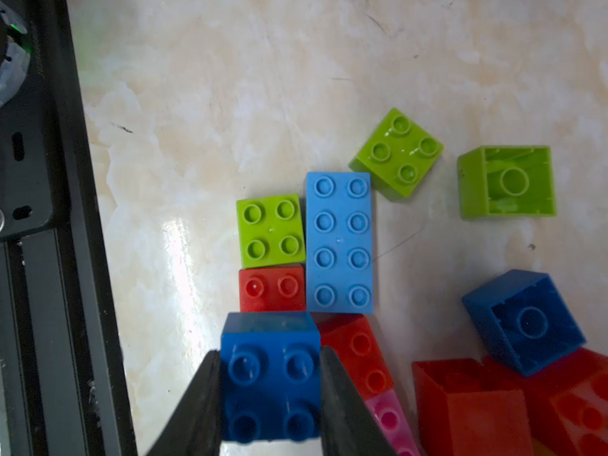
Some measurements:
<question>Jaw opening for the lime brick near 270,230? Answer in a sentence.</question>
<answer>The lime brick near 270,230 measures 1.2 inches across.</answer>
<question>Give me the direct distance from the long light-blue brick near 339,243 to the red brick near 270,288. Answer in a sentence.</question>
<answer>The long light-blue brick near 339,243 and the red brick near 270,288 sit about 1.5 inches from each other.</answer>
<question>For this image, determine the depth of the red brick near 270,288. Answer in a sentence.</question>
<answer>Seen from the camera, the red brick near 270,288 lies at a depth of 5.3 inches.</answer>
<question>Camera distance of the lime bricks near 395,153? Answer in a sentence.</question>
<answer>Along the camera's viewing axis, the lime bricks near 395,153 is 5.5 inches out.</answer>
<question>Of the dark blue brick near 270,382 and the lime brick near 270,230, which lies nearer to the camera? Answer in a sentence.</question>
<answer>Of the lime brick near 270,230 and the dark blue brick near 270,382, the one nearer the lens is the dark blue brick.</answer>
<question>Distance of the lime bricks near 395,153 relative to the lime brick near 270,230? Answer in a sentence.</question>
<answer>The 3D distance between the lime brick near 270,230 and the lime bricks near 395,153 comes to 2.8 inches.</answer>
